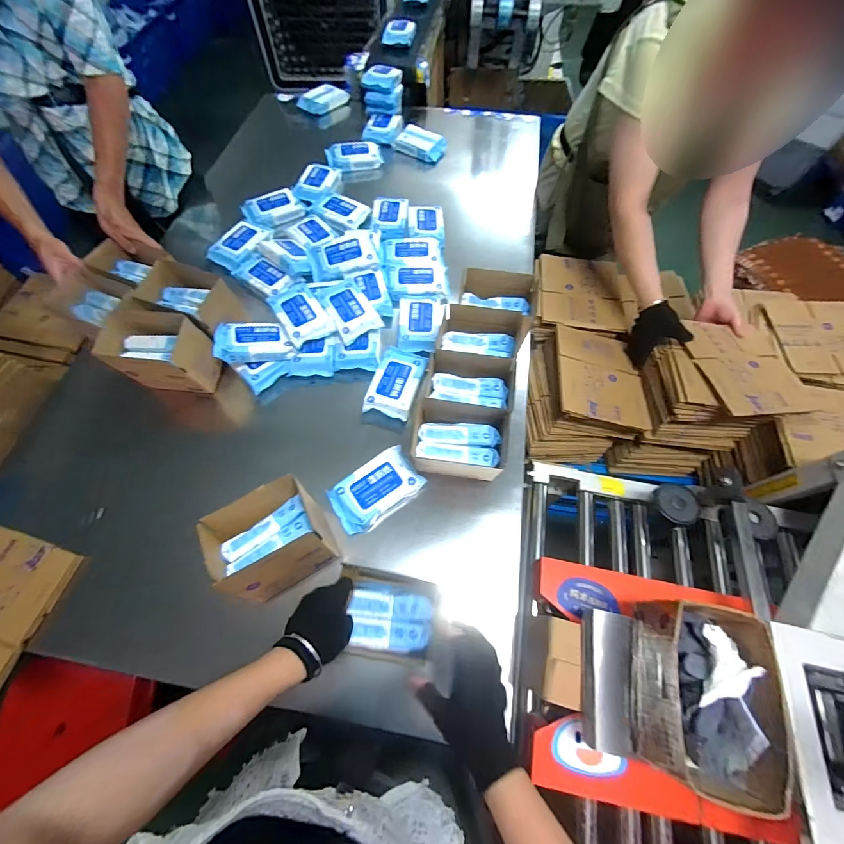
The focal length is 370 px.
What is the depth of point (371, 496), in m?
0.692
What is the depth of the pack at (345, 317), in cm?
86.7
